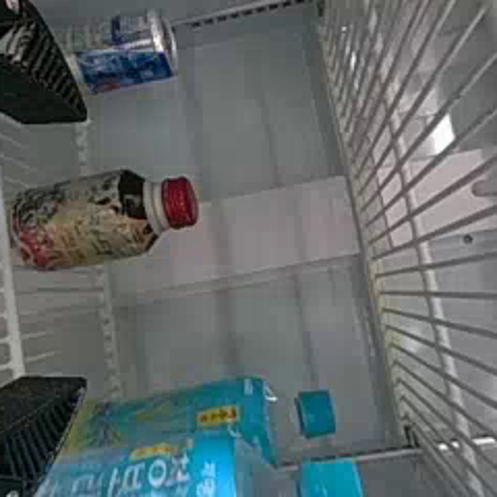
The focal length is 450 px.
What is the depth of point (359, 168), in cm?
43.0
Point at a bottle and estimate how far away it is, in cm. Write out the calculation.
Location: (85, 222)
Endpoints: (12, 236), (195, 199)
Apparent span = sqrt((195 - 12)^2 + (236 - 199)^2) = 187 px
Physical span: about 13.3 cm
Distance = focal length * physical span / apparent span = 450 * 13.3 / 187 = 32.0 cm
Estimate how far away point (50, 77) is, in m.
0.145
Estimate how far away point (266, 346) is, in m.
0.481
